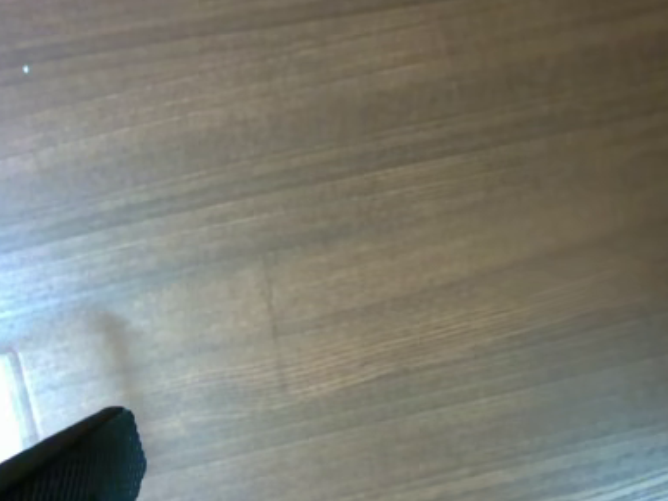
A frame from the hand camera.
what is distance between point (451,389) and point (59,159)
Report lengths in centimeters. approximately 31.9 cm
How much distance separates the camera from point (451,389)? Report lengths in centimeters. approximately 38.4 cm
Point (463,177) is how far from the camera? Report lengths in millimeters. approximately 395 mm
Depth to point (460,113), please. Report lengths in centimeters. approximately 40.0 cm
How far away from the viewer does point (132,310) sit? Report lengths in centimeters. approximately 40.9 cm
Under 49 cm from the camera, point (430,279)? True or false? true
